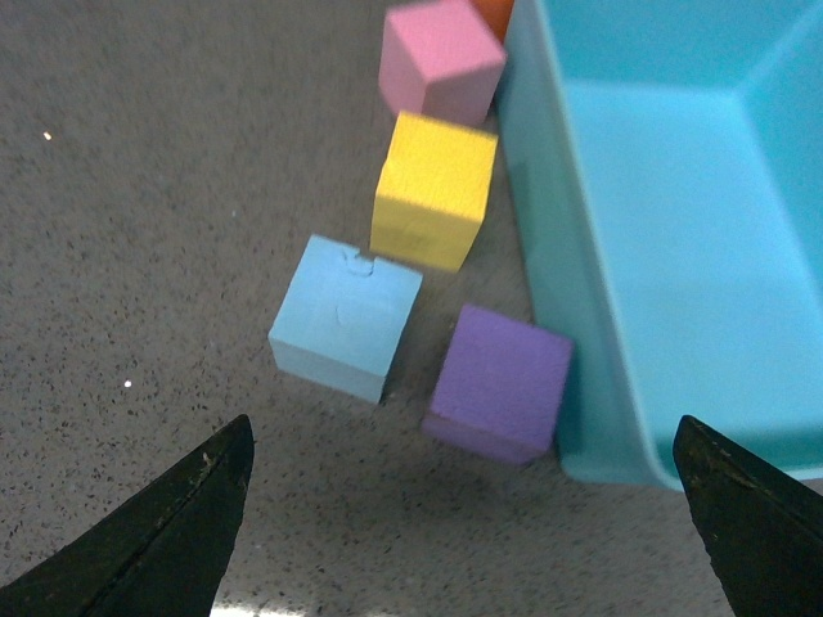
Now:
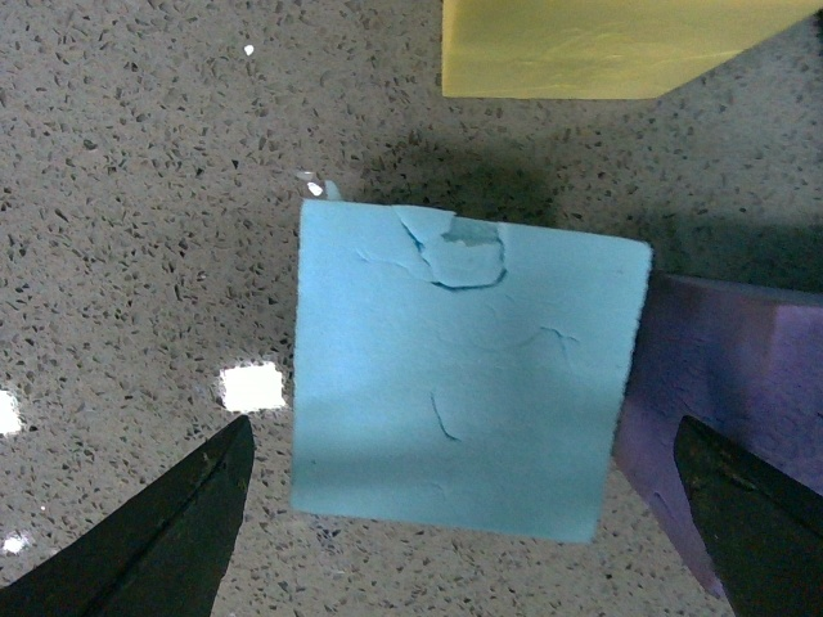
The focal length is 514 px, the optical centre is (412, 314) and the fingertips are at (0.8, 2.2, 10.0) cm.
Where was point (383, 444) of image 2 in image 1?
[314, 319]
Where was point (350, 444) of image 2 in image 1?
[302, 316]
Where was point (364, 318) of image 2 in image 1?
[319, 276]
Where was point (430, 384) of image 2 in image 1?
[337, 302]
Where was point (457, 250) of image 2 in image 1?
[358, 261]
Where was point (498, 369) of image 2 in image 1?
[362, 303]
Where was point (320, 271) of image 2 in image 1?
[310, 257]
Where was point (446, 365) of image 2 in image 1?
[344, 297]
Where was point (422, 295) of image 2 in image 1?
[342, 273]
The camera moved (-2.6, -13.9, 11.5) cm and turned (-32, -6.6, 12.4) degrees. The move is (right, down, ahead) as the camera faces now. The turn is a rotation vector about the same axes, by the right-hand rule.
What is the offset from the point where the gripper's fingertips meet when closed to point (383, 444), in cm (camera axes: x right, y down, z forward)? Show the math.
Match in image 1: (314, 319)
Lens distortion: small
With the camera's turn undone = (314, 319) rotated by (32, 6.6, -12.4) degrees = (334, 24)
Shift in y = 24 - 444 = -420 px
Pixels from centre = 24 - 314 = -290 px
Depth = (focal length × move down - pixels from centre × move ahead) / shift = (514 × (-13.9) - (-290) × 11.5) / (-420) = (-7144.6 - (-3335)) / (-420) = -3809.6 / (-420) = 9.1 cm
Right of the camera = (x - centre x) × depth / focal length = (383 - 412) × 9.1 / 514 = -0.5 cm
Down from the camera = (y - centre y) × depth / focal length = (444 - 314) × 9.1 / 514 = 2.3 cm
From the fingertips = (right, down, depth) - fingertips = (-0.5, 2.3, 9.1) - (0.8, 2.2, 10.0) = (-1.3, 0.1, -0.9) cm
Between the fingers? yes
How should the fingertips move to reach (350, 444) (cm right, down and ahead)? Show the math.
Match in image 1: (302, 316)
Lens distortion: small
With the camera's turn undone = (302, 316) rotated by (32, 6.6, -12.4) degrees = (320, 24)
Shift in y = 24 - 444 = -420 px
Pixels from centre = 24 - 314 = -290 px
Depth = (focal length × move down - pixels from centre × move ahead) / shift = (514 × (-13.9) - (-290) × 11.5) / (-420) = (-7144.6 - (-3335)) / (-420) = -3809.6 / (-420) = 9.1 cm
Right of the camera = (x - centre x) × depth / focal length = (350 - 412) × 9.1 / 514 = -1.1 cm
Down from the camera = (y - centre y) × depth / focal length = (444 - 314) × 9.1 / 514 = 2.3 cm
From the fingertips = (right, down, depth) - fingertips = (-1.1, 2.3, 9.1) - (0.8, 2.2, 10.0) = (-1.9, 0.1, -0.9) cm
Between the fingers? yes
